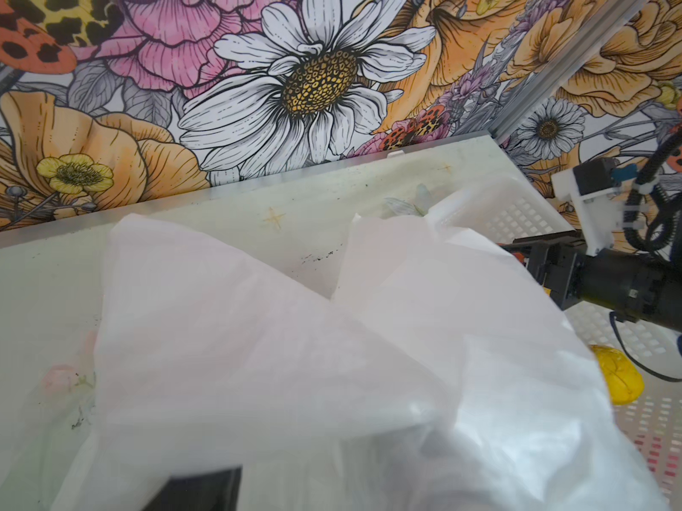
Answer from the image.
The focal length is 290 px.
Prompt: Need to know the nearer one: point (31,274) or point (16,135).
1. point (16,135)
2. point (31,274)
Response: 1.

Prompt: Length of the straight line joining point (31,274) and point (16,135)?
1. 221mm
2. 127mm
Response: 2.

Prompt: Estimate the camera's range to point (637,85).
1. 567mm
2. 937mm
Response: 1.

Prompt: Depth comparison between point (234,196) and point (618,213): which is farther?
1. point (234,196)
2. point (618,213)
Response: 1.

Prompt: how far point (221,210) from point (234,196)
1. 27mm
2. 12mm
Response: 1.

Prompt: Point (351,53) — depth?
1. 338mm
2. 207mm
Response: 1.

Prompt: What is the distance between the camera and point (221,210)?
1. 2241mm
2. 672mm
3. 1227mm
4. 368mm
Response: 4.

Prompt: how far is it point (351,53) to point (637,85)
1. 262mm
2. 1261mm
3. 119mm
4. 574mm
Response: 4.

